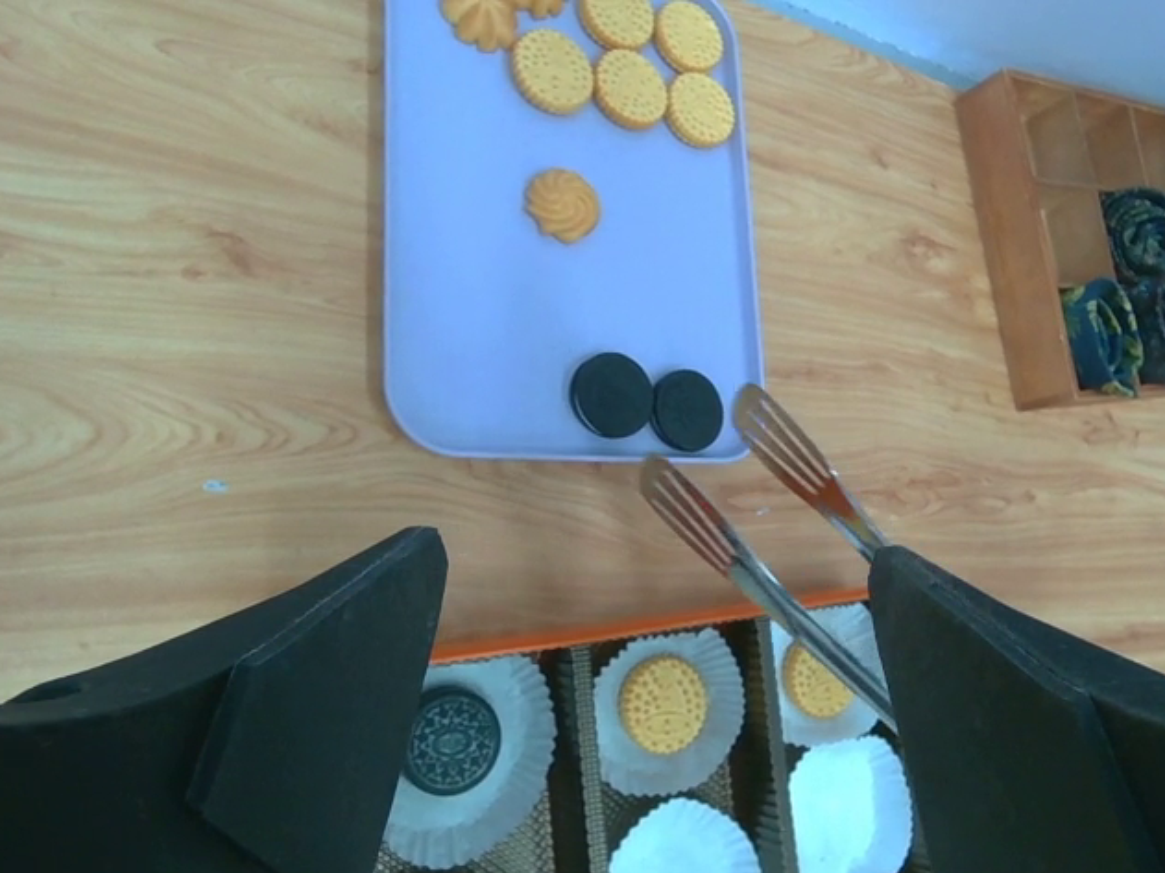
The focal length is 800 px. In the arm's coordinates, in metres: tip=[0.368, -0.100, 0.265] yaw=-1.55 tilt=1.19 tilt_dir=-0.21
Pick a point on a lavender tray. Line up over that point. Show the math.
Lavender tray: pixel (510, 303)
Where the gripper would land: (384, 609)
Error right in the image ≈ 0.046 m
Error up in the image ≈ 0.159 m
Image right, in the arm's axes = (cos(yaw), sin(yaw)) = (cos(-1.55), sin(-1.55)) = (0.021, -1.000)
Image up, in the arm's axes = (-sin(yaw), cos(yaw)) = (1.000, 0.021)
Move = error right × image right + error up × image up = 0.046 × (0.021, -1.000) + 0.159 × (1.000, 0.021) = (0.160, -0.043) m
New position = tip + move = (0.368, -0.100) + (0.160, -0.043) = (0.528, -0.143) m
Distance to move = √(0.160² + (-0.043)²) = 0.166 m
Already lined up (within 0.02 m)? 0.166 ≥ 0.02, so no
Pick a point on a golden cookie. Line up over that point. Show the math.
Golden cookie: pixel (663, 700)
Where the gripper would land: (384, 609)
Error right in the image ≈ 0.141 m
Error up in the image ≈ -0.039 m
Image right, in the arm's axes = (cos(yaw), sin(yaw)) = (cos(-1.55), sin(-1.55)) = (0.021, -1.000)
Image up, in the arm's axes = (-sin(yaw), cos(yaw)) = (1.000, 0.021)
Move = error right × image right + error up × image up = 0.141 × (0.021, -1.000) + (-0.039) × (1.000, 0.021) = (-0.036, -0.142) m
New position = tip + move = (0.368, -0.100) + (-0.036, -0.142) = (0.332, -0.242) m
Distance to move = √((-0.036)² + (-0.142)²) = 0.146 m
Already lined up (within 0.02 m)? 0.146 ≥ 0.02, so no
